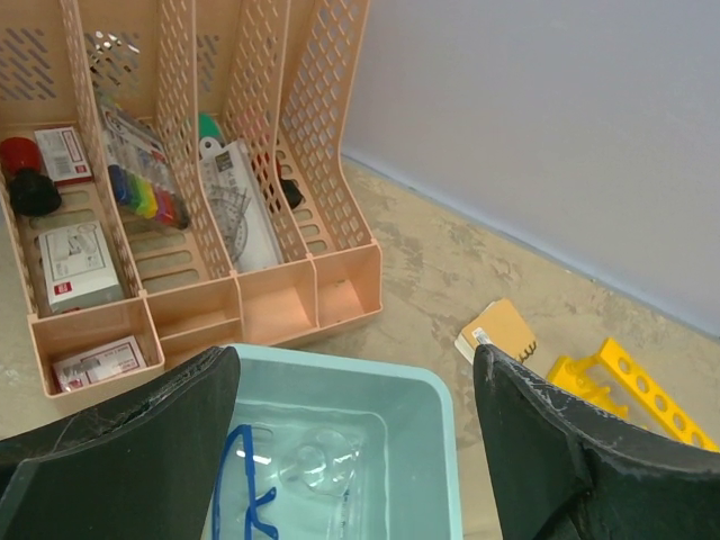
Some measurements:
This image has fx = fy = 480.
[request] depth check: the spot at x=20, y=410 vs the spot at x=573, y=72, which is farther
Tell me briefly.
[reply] The farther one is the spot at x=573, y=72.
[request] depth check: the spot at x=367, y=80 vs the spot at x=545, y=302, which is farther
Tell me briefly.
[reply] The farther one is the spot at x=545, y=302.
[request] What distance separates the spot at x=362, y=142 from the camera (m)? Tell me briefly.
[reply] 0.696 metres or so.
